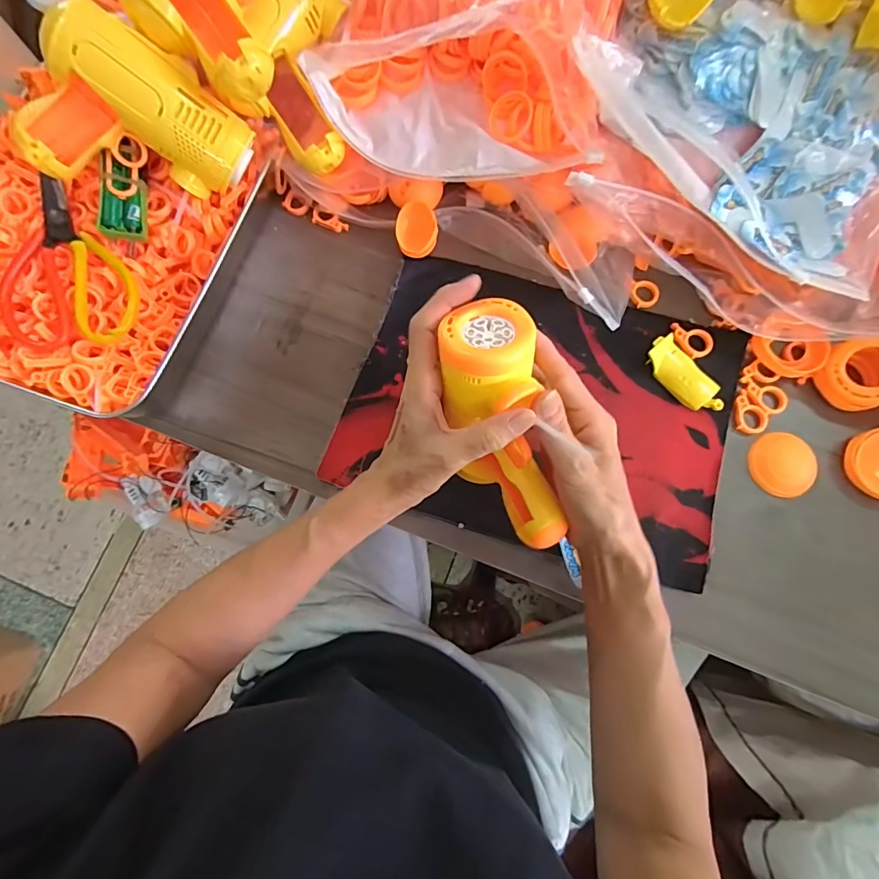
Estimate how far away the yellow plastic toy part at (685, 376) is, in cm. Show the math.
Opposite edges: (655, 339), (719, 411)
Actual size ≈ 8.2 cm
Size in pixels = sqrt((719 - 655)^2 + (411 - 339)^2) = 96 px
Focal length ≈ 450 px
Distance from the camera = focal length * actual size / size in pixels = 450 * 8.2 / 96 = 38.4 cm
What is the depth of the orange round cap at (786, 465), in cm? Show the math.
Opposite edges: (747, 465), (818, 465)
Actual size ≈ 6.0 cm
Size in pixels = 818 - 747 = 71 px
Distance from the camera = focal length * actual size / size in pixels = 450 * 6.0 / 71 = 38.0 cm
